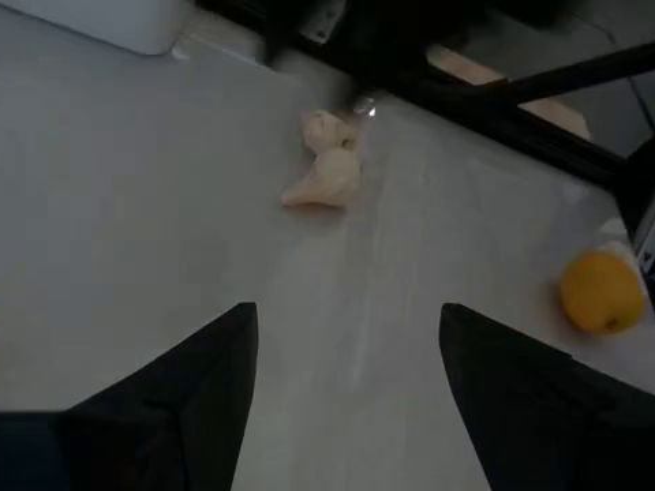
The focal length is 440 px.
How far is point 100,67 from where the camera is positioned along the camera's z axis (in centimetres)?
37.3

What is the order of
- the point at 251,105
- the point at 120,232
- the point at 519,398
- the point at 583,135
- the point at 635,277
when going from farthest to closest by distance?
the point at 583,135, the point at 251,105, the point at 635,277, the point at 120,232, the point at 519,398

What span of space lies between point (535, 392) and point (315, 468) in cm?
20.6

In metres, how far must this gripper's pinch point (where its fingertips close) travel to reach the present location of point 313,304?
0.201

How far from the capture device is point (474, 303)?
0.362m

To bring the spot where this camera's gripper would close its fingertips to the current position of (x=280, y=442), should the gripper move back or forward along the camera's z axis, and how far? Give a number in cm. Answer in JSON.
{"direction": "forward", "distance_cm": 13.7}

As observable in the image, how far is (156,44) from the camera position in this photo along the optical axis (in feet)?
1.288

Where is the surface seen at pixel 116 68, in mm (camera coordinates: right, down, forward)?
(-184, -154, 379)

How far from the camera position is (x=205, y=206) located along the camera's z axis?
32.6cm

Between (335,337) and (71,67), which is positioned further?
(71,67)

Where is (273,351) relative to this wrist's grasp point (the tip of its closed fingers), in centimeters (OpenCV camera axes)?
(-4.1, 4.7, 16.8)

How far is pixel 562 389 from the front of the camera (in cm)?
6.6

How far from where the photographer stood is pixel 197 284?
0.938 ft

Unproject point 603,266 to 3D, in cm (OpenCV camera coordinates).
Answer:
(22.3, 1.7, 36.2)

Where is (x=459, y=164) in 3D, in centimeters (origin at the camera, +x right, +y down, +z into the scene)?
(14.1, -8.7, 47.8)

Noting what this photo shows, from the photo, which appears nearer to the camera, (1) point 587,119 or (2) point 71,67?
(2) point 71,67

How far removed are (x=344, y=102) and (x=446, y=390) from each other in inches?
12.10

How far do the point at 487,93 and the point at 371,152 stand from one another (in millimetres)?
186

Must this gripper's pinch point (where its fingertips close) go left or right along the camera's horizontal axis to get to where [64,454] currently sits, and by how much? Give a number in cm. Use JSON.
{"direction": "left", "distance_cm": 2.8}

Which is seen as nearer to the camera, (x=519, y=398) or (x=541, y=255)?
(x=519, y=398)

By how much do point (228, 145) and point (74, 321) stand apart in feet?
0.625

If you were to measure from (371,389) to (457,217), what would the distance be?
204 millimetres

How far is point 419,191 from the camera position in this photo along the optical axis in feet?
1.394

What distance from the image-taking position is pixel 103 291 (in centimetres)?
26.1

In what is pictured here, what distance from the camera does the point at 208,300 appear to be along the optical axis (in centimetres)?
28.2

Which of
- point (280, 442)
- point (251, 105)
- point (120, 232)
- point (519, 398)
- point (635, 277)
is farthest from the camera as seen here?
point (251, 105)

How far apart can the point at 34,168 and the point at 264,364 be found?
0.674 feet
